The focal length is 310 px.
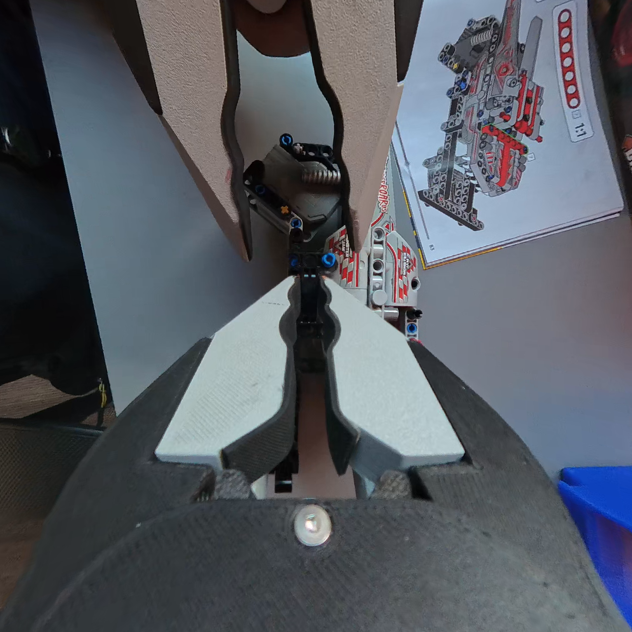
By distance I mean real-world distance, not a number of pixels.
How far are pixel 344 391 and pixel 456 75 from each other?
0.744ft

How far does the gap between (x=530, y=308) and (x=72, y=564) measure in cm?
24.7

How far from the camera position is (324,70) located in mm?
100

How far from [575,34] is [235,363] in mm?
280

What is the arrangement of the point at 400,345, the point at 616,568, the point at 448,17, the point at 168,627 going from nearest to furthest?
the point at 168,627 → the point at 400,345 → the point at 616,568 → the point at 448,17

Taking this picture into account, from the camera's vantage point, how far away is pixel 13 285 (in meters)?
0.24

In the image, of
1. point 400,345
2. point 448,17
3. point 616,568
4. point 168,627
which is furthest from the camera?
point 448,17

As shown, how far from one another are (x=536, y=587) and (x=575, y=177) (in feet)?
0.80

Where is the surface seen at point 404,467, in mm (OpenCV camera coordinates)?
(18, 30, 64)

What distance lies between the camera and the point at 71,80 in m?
0.22

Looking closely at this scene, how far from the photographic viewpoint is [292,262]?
14.9cm

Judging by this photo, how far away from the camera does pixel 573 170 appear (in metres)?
0.20

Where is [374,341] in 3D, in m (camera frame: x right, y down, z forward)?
(0.018, 0.008, 0.096)

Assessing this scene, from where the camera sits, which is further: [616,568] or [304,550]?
[616,568]

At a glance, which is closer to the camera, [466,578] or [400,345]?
[466,578]

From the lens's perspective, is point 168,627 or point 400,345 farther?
point 400,345

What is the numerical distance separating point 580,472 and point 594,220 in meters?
0.16

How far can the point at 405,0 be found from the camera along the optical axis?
92 mm

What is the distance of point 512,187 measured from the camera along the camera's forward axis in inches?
8.13

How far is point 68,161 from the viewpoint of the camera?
0.748 ft

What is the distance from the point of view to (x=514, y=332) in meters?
0.21

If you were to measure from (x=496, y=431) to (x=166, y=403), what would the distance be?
7.6 centimetres

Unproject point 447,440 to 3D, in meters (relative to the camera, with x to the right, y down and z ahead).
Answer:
(0.028, 0.027, 0.068)
